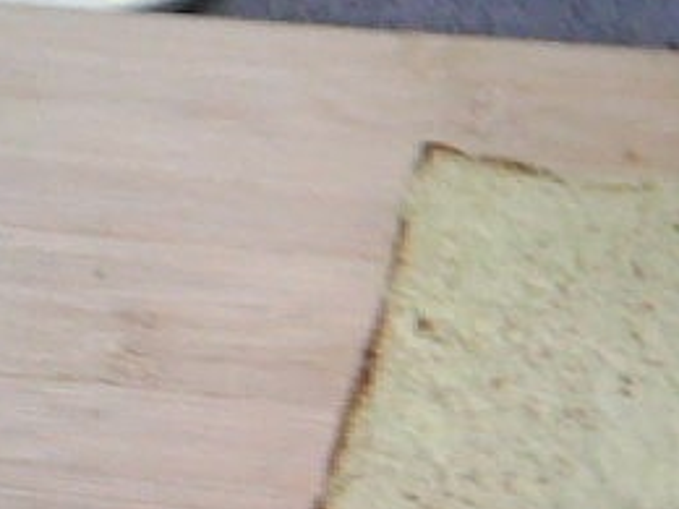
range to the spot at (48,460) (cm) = 31.6
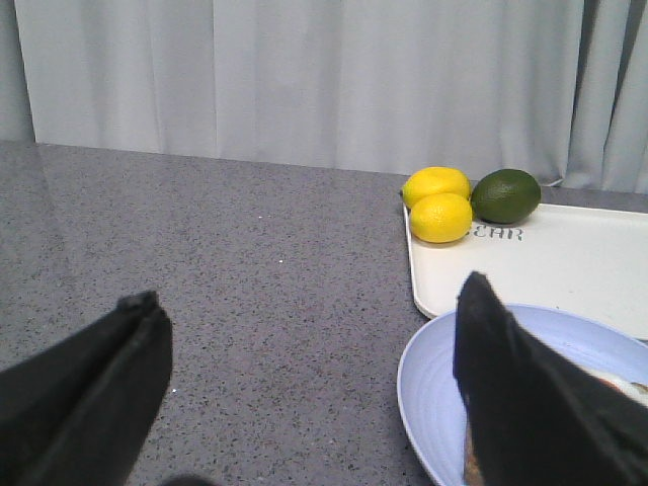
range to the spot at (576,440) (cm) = 7.2
